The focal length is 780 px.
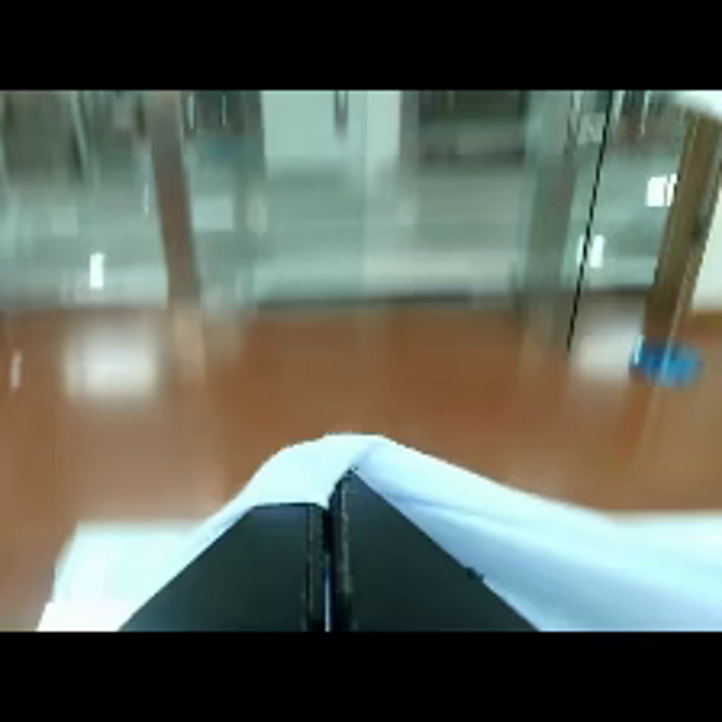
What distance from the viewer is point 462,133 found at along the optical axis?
89.59 inches

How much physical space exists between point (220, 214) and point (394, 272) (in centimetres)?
58.0

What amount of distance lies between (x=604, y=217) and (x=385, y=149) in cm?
68.0

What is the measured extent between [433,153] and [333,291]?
54.2 centimetres

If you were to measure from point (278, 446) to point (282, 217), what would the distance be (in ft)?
2.821

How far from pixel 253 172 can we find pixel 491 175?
28.32 inches

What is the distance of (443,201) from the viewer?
7.814 feet

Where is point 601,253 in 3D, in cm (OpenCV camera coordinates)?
(80.1, -36.6, 234.6)

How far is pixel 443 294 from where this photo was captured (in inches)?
99.78

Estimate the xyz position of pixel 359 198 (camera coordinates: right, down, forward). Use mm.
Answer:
(70, -539, 2380)

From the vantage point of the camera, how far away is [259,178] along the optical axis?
234.3cm

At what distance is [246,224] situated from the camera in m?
2.408

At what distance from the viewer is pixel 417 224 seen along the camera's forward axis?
7.934ft

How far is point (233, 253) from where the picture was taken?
2.451 meters

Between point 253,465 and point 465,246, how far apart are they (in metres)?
1.088

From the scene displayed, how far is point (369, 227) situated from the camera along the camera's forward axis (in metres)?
2.426

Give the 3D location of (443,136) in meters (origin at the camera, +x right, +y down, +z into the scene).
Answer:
(0.314, -0.699, 2.283)

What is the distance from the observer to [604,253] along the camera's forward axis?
2.346 meters
